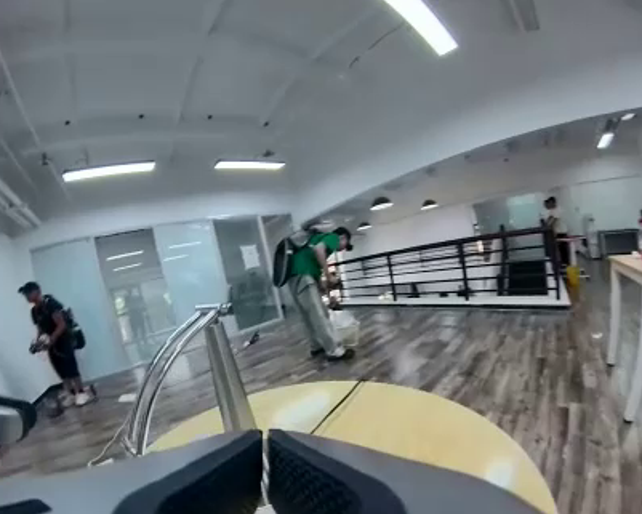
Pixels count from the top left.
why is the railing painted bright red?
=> it isn't, the railing is black
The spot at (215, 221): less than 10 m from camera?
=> yes
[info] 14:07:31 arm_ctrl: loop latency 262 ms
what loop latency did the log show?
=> 262 ms
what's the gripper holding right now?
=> nothing that i can see
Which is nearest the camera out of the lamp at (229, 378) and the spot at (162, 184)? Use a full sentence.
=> Between the lamp at (229, 378) and the spot at (162, 184), the lens is nearest to the lamp at (229, 378).
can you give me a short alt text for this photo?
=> a wide-angle view of a bright office-like room with a few people, wood-look flooring and frosted glass panels.
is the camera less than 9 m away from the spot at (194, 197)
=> yes
